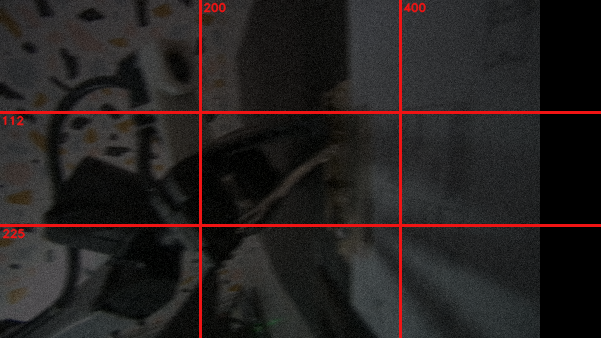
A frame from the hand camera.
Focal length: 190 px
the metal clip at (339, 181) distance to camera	109 millimetres
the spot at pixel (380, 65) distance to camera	76 millimetres
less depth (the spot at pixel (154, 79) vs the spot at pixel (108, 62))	the spot at pixel (154, 79)
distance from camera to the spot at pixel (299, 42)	129 millimetres
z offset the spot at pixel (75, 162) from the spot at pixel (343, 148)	403 millimetres
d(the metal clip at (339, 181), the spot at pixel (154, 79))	127 millimetres
